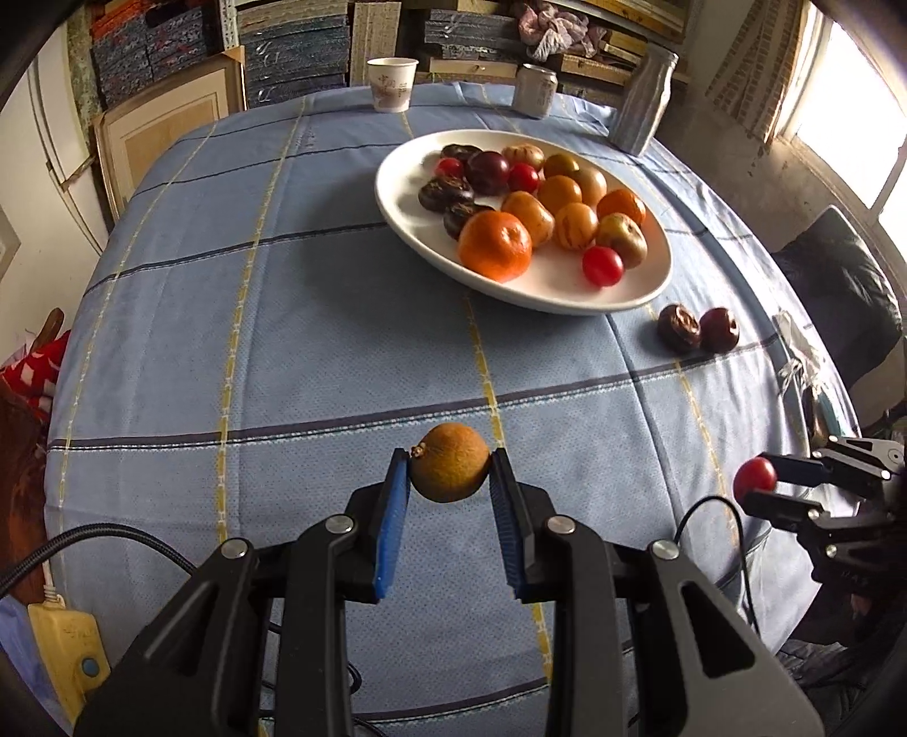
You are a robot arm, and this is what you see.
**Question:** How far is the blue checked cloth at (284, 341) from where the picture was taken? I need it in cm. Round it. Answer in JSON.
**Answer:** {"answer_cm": 20}

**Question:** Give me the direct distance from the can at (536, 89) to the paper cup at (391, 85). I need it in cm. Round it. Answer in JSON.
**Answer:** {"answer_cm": 22}

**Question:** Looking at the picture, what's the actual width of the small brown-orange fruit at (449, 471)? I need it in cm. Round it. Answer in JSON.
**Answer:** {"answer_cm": 3}

